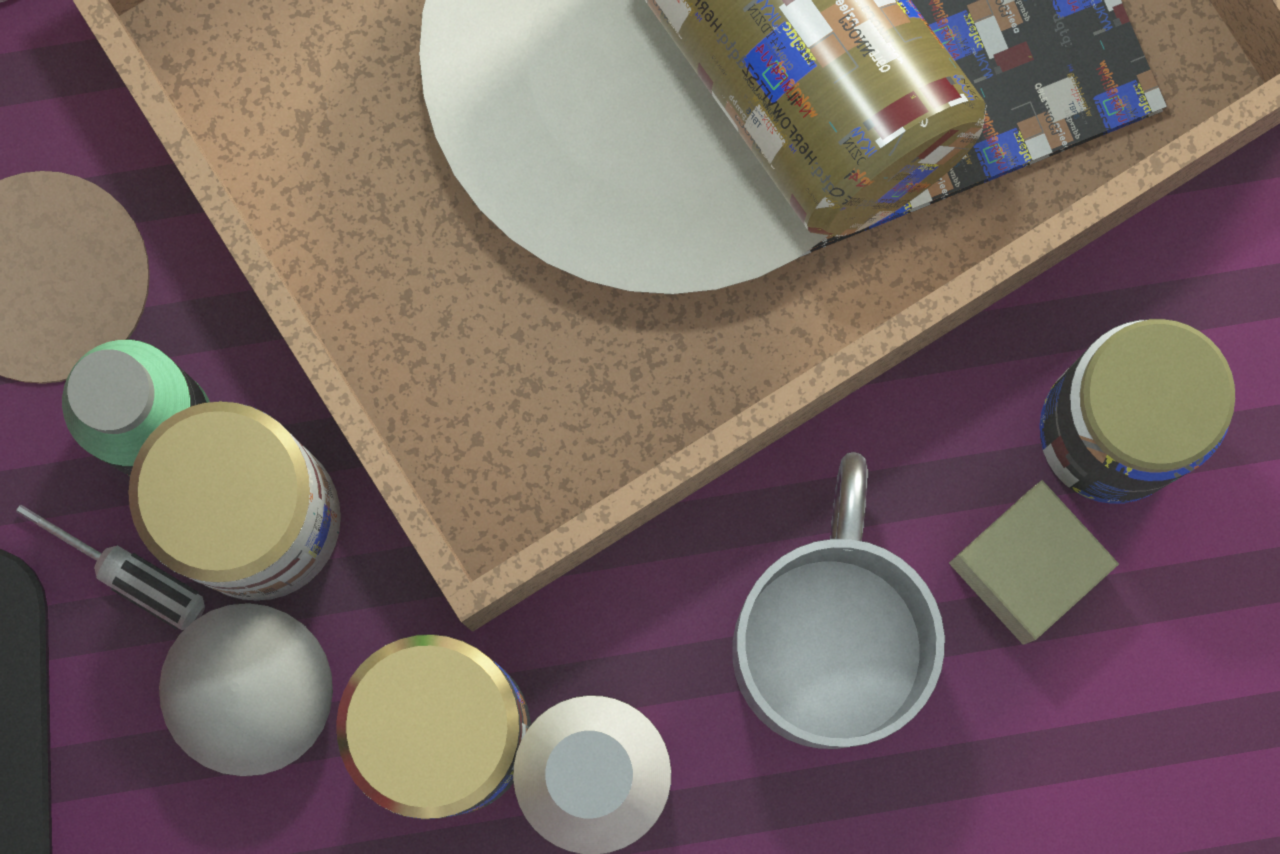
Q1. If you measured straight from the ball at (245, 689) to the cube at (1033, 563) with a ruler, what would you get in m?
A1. 0.31m.

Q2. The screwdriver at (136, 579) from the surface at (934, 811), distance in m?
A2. 0.33m.

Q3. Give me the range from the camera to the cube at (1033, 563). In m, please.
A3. 1.22m.

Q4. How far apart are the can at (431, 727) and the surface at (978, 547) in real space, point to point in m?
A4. 0.23m.

